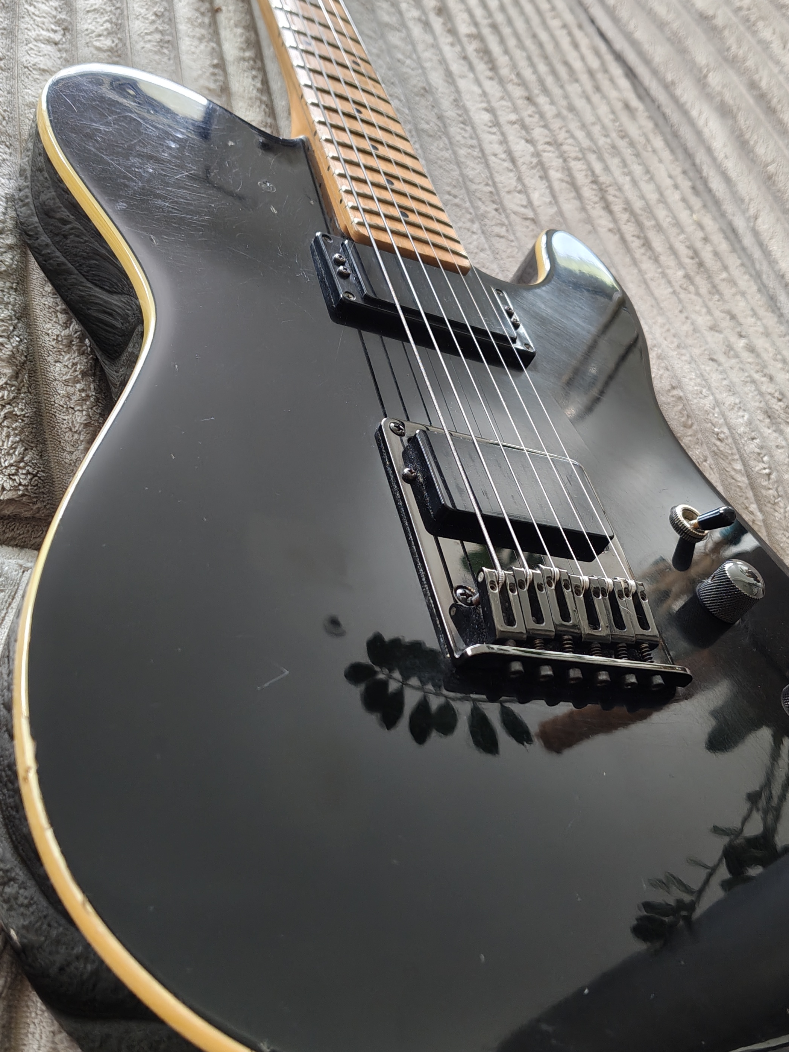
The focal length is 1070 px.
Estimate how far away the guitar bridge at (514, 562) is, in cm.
34.5
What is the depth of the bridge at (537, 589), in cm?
34.5
